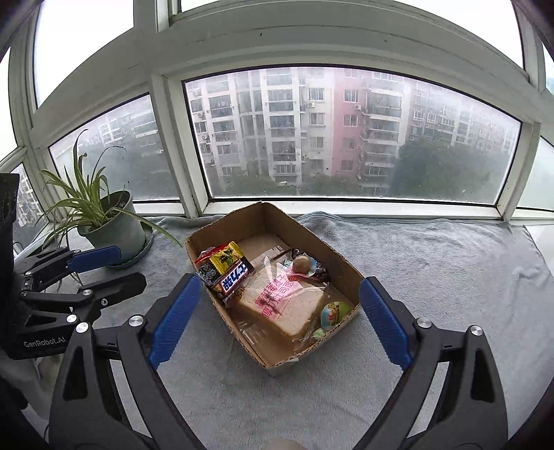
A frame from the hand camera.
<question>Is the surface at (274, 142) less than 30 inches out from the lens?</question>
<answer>yes</answer>
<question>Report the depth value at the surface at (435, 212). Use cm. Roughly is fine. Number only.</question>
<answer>41</answer>
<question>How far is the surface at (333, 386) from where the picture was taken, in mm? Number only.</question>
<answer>197</answer>
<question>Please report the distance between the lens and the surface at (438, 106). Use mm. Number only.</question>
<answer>288</answer>
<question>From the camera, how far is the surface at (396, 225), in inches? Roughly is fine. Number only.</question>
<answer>16</answer>
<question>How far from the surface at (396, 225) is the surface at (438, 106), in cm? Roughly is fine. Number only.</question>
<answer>27</answer>
